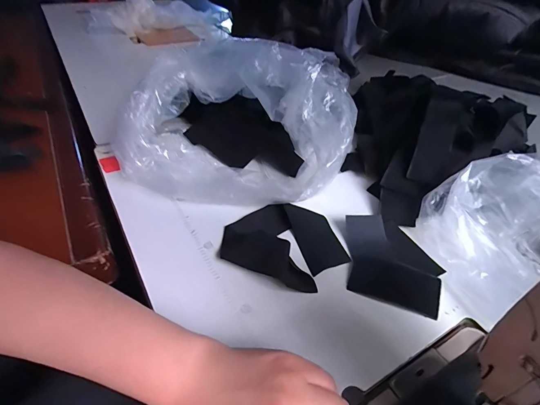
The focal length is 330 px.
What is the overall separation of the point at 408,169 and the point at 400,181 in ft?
0.070

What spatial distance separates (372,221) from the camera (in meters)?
0.443

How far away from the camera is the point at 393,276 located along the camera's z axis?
38.8cm

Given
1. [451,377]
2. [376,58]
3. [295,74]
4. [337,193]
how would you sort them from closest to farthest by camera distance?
[451,377]
[295,74]
[337,193]
[376,58]

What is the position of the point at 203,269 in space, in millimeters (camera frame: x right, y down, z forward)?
(-79, 80, 388)

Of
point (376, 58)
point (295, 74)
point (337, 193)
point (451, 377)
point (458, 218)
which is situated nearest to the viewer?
point (451, 377)

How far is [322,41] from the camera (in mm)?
876

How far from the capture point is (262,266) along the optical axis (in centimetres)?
36.9

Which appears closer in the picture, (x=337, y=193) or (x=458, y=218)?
(x=458, y=218)

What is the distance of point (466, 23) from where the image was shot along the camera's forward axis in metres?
0.867

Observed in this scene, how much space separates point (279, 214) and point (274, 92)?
0.177 meters

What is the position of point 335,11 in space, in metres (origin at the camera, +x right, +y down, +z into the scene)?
(0.175, -0.507, 0.868)

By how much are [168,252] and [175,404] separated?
19.8 centimetres

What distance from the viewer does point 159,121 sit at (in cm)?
52.2

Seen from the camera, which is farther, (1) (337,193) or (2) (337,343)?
(1) (337,193)

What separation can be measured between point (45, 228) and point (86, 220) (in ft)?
0.642

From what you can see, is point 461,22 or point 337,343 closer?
point 337,343

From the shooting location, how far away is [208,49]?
471 millimetres

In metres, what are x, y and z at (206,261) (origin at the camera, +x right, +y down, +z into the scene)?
(-0.078, 0.071, 0.397)

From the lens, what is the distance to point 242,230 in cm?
44.1

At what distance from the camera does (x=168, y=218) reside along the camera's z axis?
436 mm

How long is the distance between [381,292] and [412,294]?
3.5 centimetres

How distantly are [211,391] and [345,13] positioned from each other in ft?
3.048
